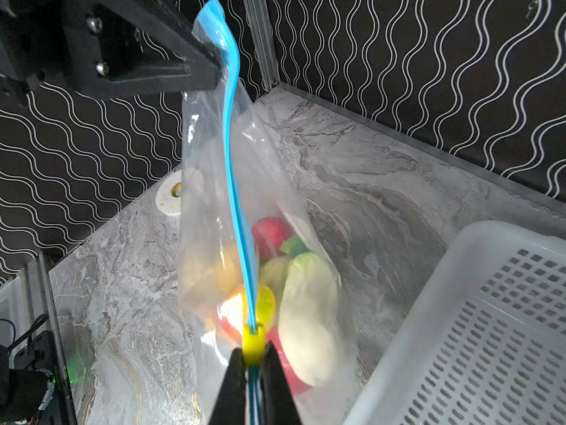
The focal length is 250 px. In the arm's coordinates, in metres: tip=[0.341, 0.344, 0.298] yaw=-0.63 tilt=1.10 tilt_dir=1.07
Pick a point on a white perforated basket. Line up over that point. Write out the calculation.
White perforated basket: at (499, 371)
Where the gripper would land: (308, 394)
Error right in the picture ≈ 0.214 m
Error up in the picture ≈ 0.017 m
Picture right, in the arm's axes = (cos(yaw), sin(yaw)) = (cos(-0.63), sin(-0.63)) = (0.808, -0.589)
Picture up, in the arm's axes = (-sin(yaw), cos(yaw)) = (0.589, 0.808)
Move = error right * picture right + error up * picture up = 0.214 * (0.808, -0.589) + 0.017 * (0.589, 0.808) = (0.183, -0.112) m
New position = tip + move = (0.341, 0.344) + (0.183, -0.112) = (0.524, 0.232) m
Distance to move = sqrt(0.183^2 + (-0.112)^2) = 0.215 m
Already lined up (within 0.02 m)? 0.215 >= 0.02, so no
